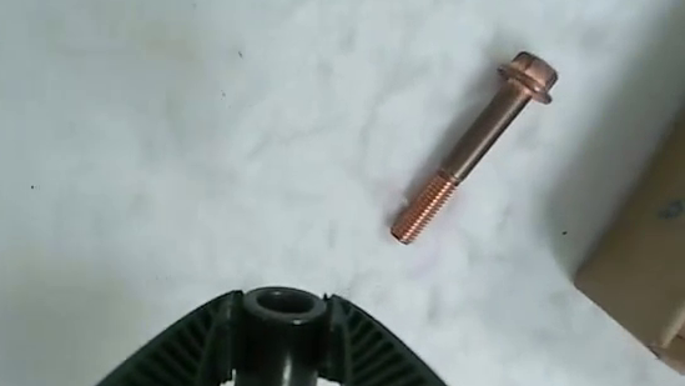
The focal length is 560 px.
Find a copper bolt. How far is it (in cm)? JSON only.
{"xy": [476, 145], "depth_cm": 19.1}
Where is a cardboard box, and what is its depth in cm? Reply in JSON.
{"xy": [646, 261], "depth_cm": 18.0}
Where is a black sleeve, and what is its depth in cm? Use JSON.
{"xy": [276, 384], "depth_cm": 12.5}
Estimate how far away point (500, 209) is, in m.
0.207
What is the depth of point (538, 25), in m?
0.190
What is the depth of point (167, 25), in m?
0.193
